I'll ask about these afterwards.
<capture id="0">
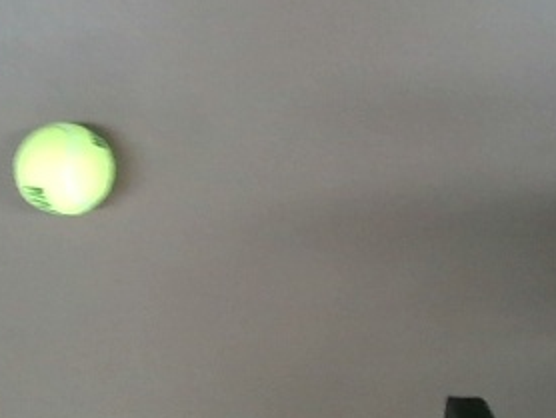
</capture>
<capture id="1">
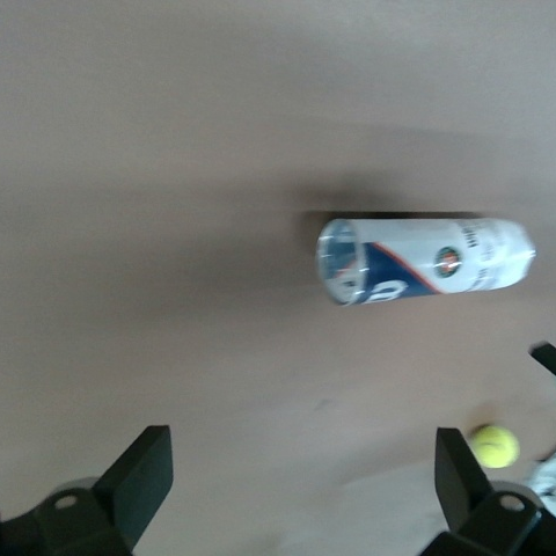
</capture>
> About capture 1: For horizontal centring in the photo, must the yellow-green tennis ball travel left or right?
left
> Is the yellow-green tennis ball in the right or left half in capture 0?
left
